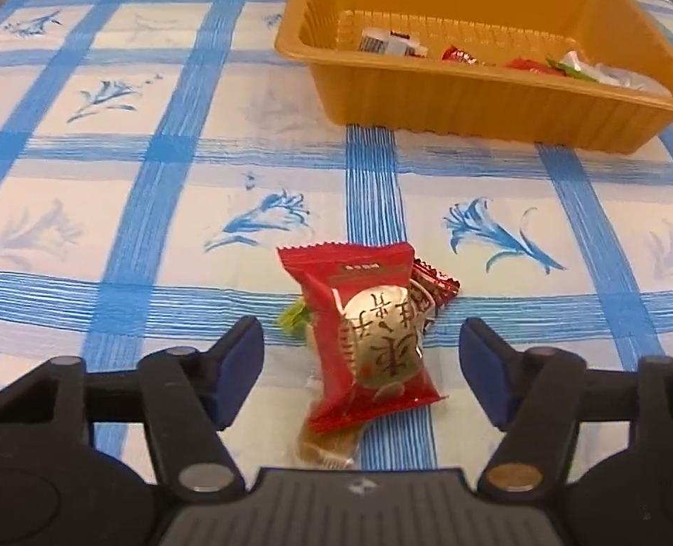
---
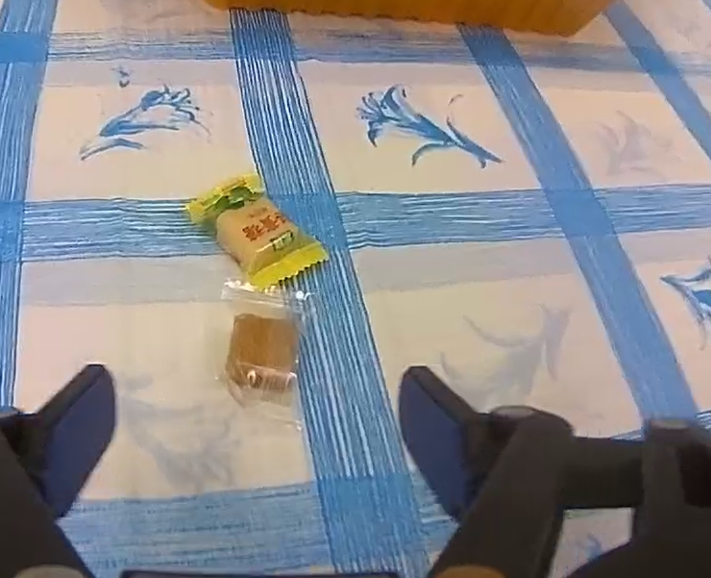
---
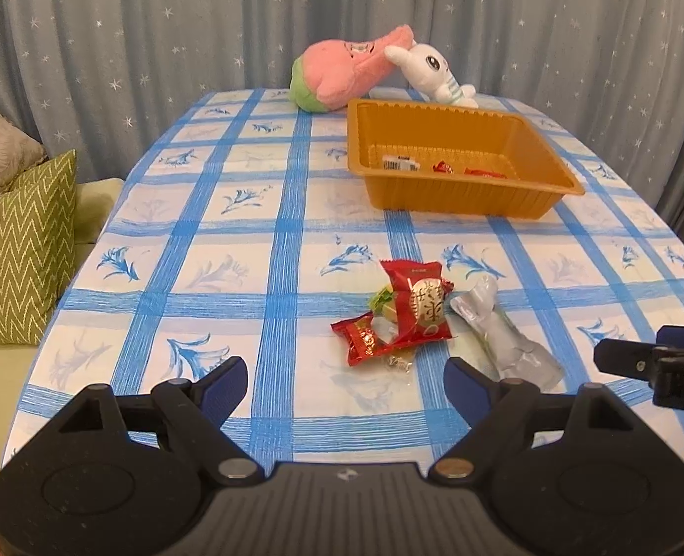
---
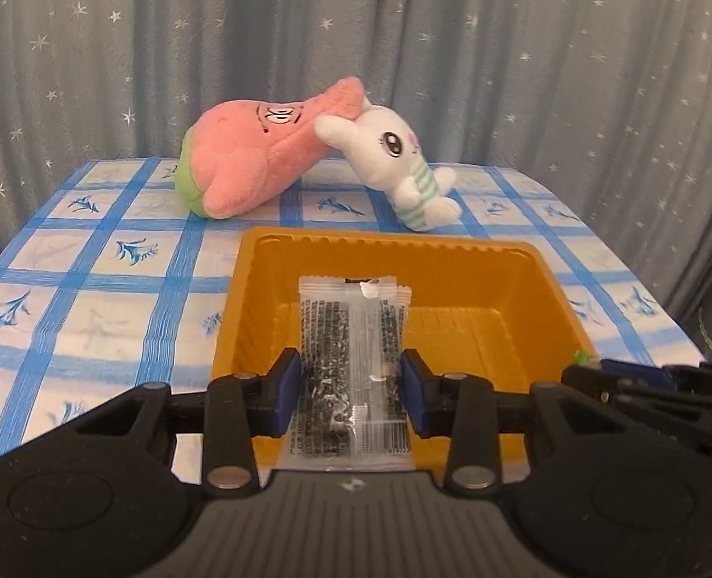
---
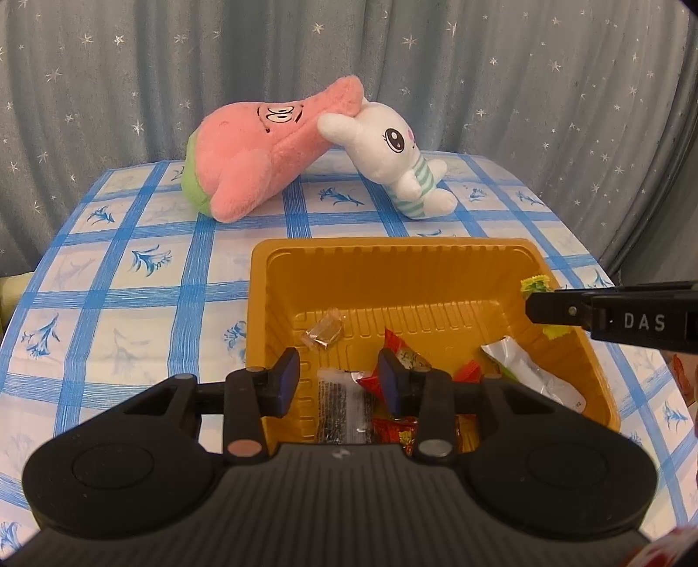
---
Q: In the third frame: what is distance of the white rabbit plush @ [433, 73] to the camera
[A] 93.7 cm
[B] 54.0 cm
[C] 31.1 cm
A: [B] 54.0 cm
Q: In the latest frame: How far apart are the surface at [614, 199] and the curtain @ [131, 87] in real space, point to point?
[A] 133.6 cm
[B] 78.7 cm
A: [A] 133.6 cm
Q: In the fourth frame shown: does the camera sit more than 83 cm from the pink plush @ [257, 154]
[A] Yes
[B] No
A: [B] No
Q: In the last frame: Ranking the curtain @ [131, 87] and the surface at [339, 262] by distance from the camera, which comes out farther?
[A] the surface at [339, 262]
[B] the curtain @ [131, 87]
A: [B] the curtain @ [131, 87]
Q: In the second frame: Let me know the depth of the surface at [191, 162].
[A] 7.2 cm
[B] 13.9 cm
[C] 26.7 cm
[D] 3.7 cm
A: [C] 26.7 cm
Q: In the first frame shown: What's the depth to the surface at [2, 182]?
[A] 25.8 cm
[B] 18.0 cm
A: [A] 25.8 cm
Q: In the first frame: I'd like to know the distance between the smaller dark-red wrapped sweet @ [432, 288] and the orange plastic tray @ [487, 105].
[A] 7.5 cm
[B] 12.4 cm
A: [B] 12.4 cm
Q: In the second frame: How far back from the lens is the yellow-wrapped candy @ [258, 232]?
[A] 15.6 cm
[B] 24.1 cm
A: [B] 24.1 cm
